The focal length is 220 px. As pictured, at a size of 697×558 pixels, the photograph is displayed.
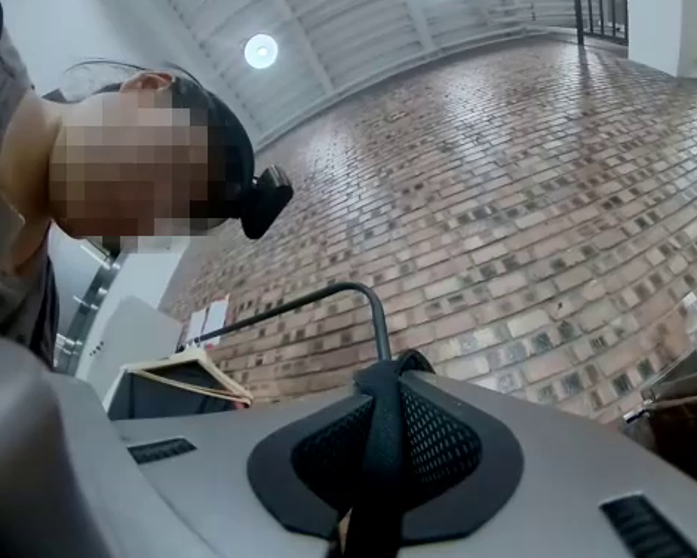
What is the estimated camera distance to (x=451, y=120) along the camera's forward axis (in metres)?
1.16

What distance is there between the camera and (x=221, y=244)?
187.6cm

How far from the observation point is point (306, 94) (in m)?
3.50

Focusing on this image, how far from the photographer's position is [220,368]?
1032 mm

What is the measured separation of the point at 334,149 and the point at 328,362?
5.756ft

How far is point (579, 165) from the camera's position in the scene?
54.8cm

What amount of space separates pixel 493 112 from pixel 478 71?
4.222 feet

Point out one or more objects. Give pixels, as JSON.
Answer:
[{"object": "black strap", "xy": [375, 499]}]

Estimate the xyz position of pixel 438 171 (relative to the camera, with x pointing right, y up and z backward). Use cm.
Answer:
(42.3, 52.3, -95.1)

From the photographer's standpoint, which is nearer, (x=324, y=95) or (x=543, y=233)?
(x=543, y=233)

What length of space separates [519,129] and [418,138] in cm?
62.1

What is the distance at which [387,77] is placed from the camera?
2.92 meters

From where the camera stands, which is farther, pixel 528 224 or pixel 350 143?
pixel 350 143

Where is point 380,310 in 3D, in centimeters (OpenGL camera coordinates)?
(6.7, -6.9, -47.8)

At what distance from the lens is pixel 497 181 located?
73.6cm

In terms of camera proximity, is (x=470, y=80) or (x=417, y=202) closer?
(x=417, y=202)

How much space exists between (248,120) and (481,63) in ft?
14.18

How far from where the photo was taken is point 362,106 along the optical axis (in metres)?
2.31
